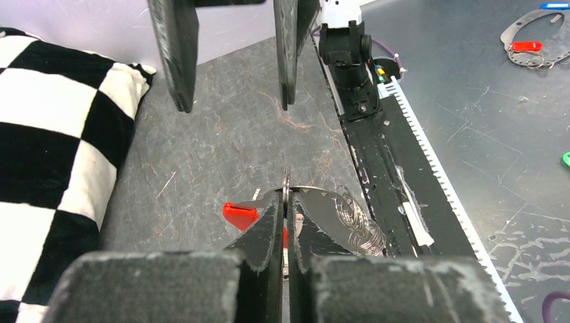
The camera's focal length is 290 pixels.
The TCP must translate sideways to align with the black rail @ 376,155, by 16 cm right.
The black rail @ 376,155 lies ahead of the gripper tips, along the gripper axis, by 25 cm.
